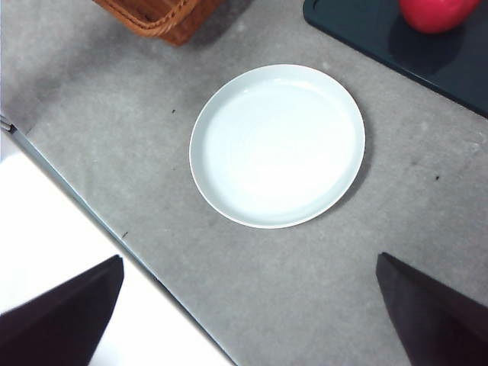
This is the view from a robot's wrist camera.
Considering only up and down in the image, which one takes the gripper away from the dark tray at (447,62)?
down

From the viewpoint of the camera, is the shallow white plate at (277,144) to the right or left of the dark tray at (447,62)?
left

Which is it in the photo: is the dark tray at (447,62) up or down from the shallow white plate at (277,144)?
up

